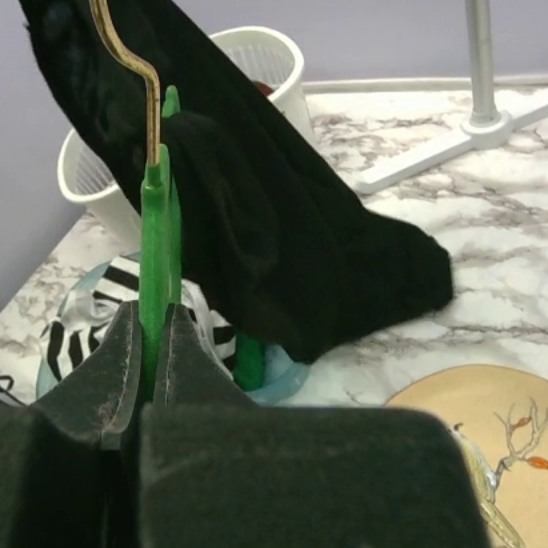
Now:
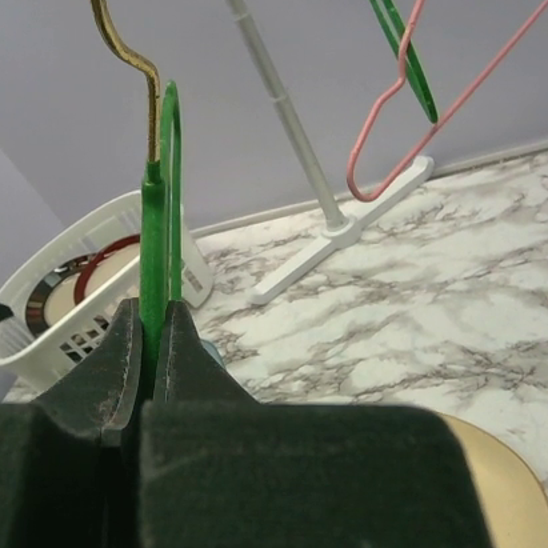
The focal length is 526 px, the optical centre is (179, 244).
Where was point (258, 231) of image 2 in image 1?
[380, 102]
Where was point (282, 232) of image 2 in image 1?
[409, 110]
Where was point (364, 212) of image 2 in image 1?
[523, 111]
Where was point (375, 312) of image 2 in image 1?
[501, 239]
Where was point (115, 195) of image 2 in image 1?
[223, 24]
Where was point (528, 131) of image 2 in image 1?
out of view
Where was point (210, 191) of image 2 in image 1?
[335, 41]
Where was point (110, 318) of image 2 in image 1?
hidden
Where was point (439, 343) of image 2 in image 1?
out of view
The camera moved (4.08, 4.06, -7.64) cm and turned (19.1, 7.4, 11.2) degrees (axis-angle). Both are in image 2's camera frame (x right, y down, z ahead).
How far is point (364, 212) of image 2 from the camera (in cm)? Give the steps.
In image 1: (523, 111)
Lens distortion: too large to triangulate
Estimated depth ≈ 82.3 cm
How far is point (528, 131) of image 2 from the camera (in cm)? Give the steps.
In image 1: out of view, so can't triangulate
Estimated depth ≈ 77.0 cm
